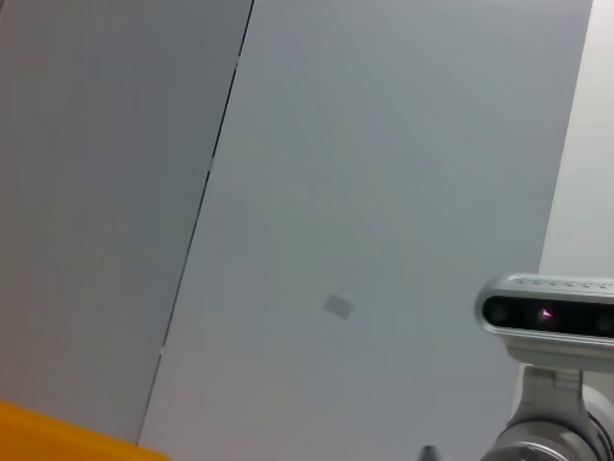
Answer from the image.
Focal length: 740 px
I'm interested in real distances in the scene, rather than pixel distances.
distance the spot at pixel x=399, y=332 to the spot at pixel x=517, y=66 - 32.0 cm
the spot at pixel x=3, y=330 camera distance - 58.9 cm
the spot at pixel x=399, y=332 depth estimate - 80.5 cm
nearer of the spot at pixel x=400, y=291 and the spot at pixel x=13, y=243 - The spot at pixel x=13, y=243
Euclidean the spot at pixel x=400, y=291–the spot at pixel x=3, y=330 - 41.1 cm
depth to the spot at pixel x=494, y=200 - 80.9 cm
